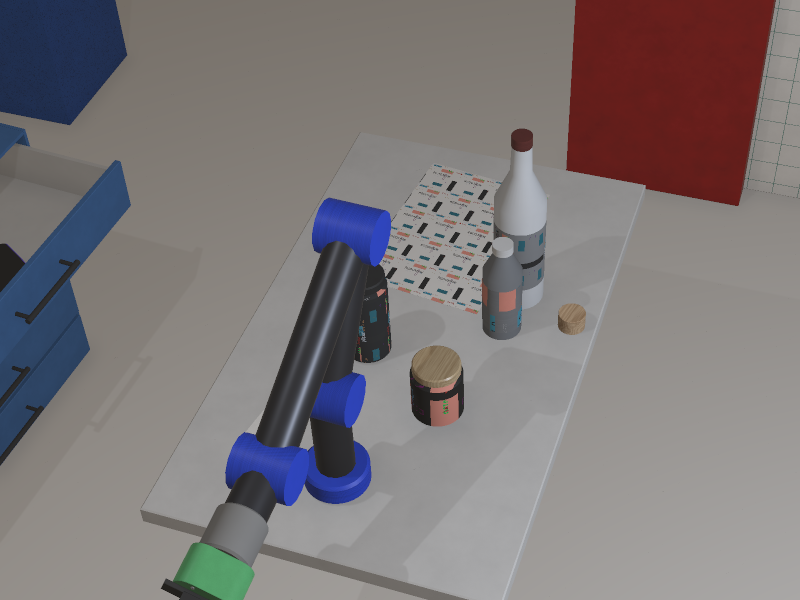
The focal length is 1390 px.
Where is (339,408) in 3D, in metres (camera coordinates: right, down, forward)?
(-0.075, 0.134, 1.710)

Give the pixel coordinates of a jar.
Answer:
[437,386]

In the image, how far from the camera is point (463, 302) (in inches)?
82.62

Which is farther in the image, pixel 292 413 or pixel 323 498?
pixel 323 498

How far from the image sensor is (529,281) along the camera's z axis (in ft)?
6.709

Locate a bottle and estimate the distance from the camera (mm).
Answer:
[523,216], 1952 mm

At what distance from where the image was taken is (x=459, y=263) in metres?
2.159

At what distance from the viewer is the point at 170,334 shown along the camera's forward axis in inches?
120.81

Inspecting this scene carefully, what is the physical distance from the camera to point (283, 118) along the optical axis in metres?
3.603

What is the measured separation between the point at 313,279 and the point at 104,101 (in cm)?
219.0

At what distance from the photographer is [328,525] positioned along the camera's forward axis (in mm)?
1819

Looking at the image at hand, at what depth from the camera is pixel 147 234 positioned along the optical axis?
130.17 inches

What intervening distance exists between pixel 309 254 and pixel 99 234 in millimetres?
551

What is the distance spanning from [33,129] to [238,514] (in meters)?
2.304

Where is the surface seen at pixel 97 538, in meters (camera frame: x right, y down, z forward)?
(-0.586, 0.462, 2.688)

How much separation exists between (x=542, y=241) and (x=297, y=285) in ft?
1.286

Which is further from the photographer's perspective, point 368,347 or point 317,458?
point 368,347

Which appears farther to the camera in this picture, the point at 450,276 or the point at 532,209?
the point at 450,276

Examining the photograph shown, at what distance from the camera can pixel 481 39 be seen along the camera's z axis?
12.523ft
